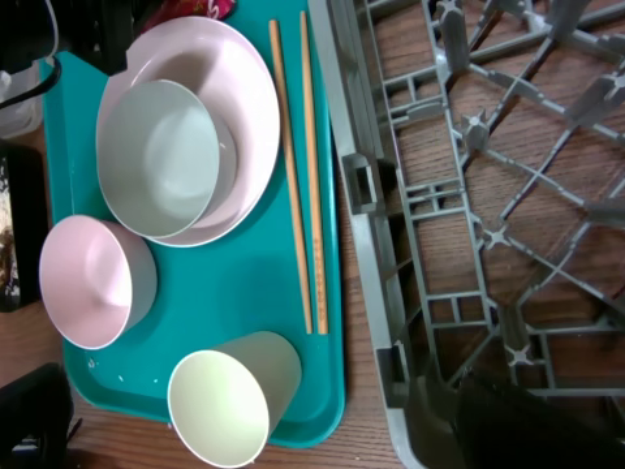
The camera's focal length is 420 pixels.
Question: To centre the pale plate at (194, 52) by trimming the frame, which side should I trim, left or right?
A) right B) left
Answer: A

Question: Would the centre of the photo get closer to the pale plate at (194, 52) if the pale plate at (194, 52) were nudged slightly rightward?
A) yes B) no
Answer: A

